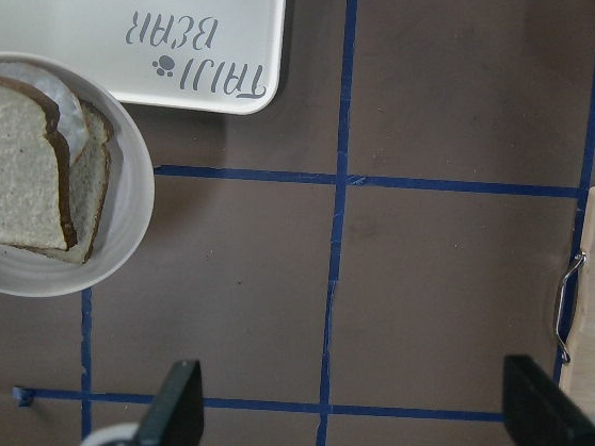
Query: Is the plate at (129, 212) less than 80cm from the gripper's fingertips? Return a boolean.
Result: True
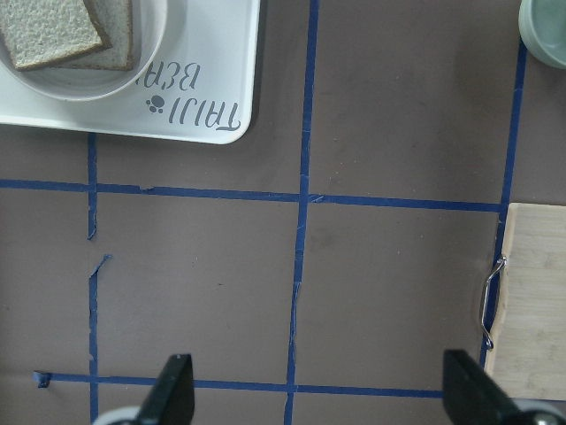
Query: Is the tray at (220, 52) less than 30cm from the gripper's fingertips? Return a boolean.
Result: False
